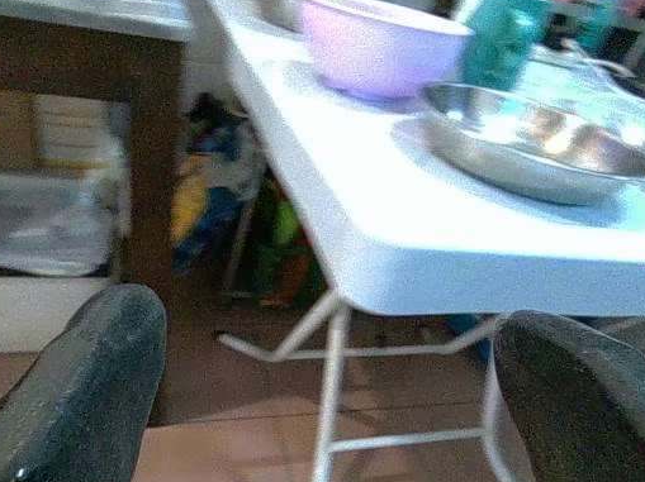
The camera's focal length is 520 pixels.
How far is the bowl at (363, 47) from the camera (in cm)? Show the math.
Physical span ≈ 13.0 cm
Edge pixels: (302, 32), (456, 70)
Apparent span = √((456 - 302)² + (70 - 32)²) = 159 px
Depth = focal length · physical span / apparent span = 520 · 13.0 / 159 = 42.5 cm
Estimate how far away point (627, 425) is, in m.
0.06
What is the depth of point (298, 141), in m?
0.35
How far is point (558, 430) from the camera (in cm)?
7.9
